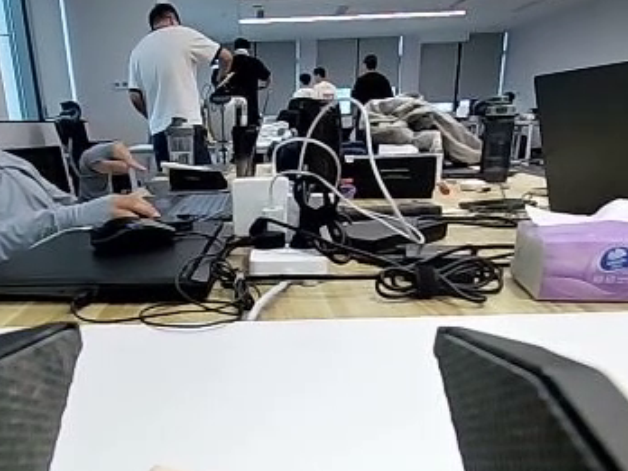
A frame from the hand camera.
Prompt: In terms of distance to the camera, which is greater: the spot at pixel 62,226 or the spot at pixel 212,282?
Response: Of the spot at pixel 62,226 and the spot at pixel 212,282, the more distant from the viewpoint is the spot at pixel 62,226.

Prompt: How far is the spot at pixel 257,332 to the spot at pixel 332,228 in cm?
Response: Between the spot at pixel 257,332 and the spot at pixel 332,228, the distance is 27.7 centimetres.

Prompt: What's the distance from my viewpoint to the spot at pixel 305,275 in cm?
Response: The camera sees the spot at pixel 305,275 at a depth of 63.4 centimetres.

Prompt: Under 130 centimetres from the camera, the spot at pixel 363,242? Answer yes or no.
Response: Yes

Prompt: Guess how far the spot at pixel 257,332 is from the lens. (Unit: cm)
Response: The camera is separated from the spot at pixel 257,332 by 45.0 centimetres.

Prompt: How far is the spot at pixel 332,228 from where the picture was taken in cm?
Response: The spot at pixel 332,228 appears at a camera distance of 70.2 centimetres.

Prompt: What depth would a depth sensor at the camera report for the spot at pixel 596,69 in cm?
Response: The distance between the lens and the spot at pixel 596,69 is 88.2 centimetres.

